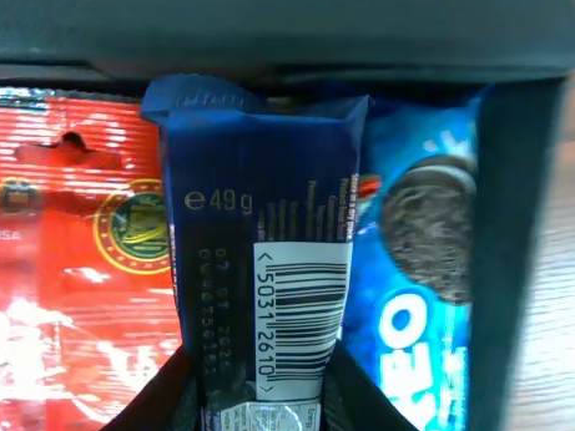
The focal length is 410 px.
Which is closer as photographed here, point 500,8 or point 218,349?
point 218,349

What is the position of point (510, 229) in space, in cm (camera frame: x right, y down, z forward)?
(6.5, 0.4, 12.3)

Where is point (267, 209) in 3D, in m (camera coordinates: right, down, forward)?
(-0.004, -0.001, 0.071)

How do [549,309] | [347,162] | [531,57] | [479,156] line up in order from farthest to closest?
1. [549,309]
2. [479,156]
3. [531,57]
4. [347,162]

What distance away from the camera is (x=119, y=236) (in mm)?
112

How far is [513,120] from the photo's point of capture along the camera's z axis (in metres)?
0.119

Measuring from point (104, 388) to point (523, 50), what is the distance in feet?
0.487

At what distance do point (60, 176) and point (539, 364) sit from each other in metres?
0.274

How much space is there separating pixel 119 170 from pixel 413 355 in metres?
0.105

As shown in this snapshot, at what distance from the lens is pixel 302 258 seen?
0.073 m

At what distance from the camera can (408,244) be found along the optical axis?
0.405ft

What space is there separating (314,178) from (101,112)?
0.075m

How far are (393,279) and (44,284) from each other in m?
0.101

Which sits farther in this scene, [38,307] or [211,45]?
[38,307]

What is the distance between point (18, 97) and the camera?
0.340ft

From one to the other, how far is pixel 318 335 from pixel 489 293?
7.7 cm

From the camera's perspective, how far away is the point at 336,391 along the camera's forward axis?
0.069 m

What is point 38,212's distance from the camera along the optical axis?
0.108 m

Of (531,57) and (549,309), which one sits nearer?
(531,57)

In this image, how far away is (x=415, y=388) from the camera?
0.130 metres

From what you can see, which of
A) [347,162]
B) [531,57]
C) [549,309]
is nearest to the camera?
[347,162]

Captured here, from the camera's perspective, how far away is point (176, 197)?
0.071 metres

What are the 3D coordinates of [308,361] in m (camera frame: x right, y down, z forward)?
(0.004, 0.028, 0.077)
